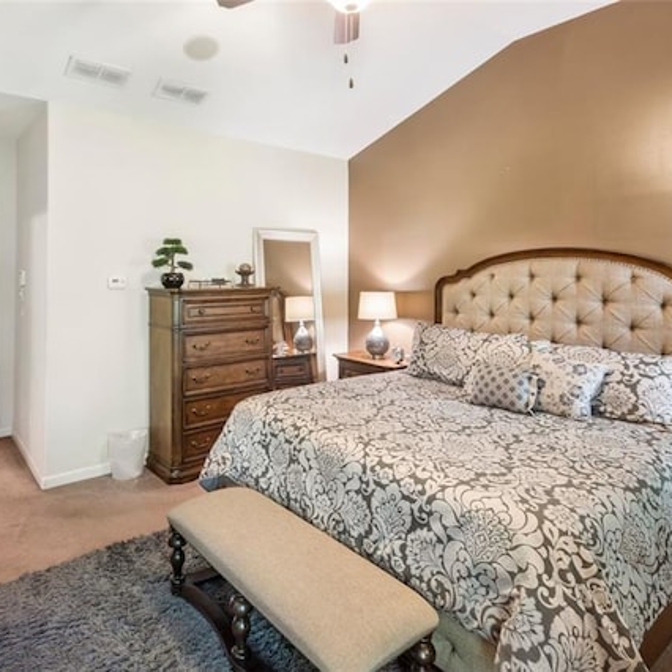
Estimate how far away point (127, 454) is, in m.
3.615
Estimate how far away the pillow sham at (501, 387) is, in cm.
264.1
